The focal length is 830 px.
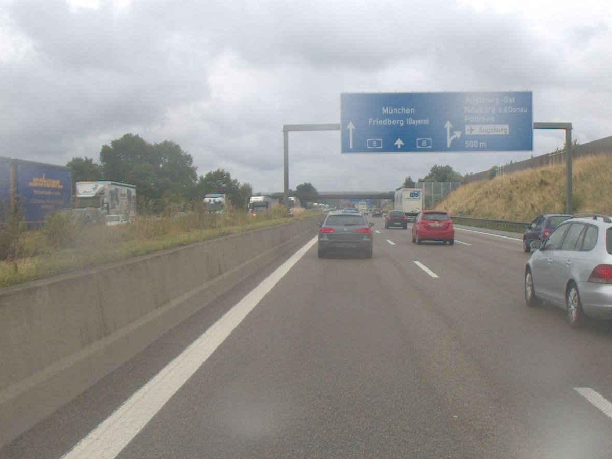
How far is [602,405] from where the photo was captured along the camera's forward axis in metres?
6.52

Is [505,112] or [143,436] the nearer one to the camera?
[143,436]

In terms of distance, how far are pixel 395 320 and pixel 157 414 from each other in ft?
19.1

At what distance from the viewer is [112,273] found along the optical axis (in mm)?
8397

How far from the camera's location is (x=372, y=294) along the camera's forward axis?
15.0 meters

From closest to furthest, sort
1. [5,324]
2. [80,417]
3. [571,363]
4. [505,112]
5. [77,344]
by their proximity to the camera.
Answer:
[5,324]
[80,417]
[77,344]
[571,363]
[505,112]

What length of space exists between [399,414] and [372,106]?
5532 cm

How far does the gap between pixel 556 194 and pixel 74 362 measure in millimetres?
74032

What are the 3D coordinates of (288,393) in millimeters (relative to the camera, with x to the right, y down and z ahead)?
(-139, 1317, 7121)

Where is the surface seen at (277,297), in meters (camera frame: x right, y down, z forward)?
(-0.49, 1.11, 14.42)

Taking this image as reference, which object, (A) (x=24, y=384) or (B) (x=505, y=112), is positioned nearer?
(A) (x=24, y=384)

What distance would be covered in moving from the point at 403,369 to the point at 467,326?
3115mm

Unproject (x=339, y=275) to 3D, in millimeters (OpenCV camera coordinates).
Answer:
(776, 1013, 19415)

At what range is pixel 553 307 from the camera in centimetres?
1206

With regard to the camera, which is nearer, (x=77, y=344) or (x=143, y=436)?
(x=143, y=436)

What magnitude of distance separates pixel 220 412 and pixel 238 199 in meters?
29.5

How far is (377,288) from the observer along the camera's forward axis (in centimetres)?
1626

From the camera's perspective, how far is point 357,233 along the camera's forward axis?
2430 centimetres

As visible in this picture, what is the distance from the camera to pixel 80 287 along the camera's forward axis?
7.38m

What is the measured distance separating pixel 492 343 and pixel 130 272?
4.27m

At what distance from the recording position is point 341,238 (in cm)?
2426

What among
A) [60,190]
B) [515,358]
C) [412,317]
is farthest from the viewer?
[60,190]

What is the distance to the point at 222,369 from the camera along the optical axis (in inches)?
320
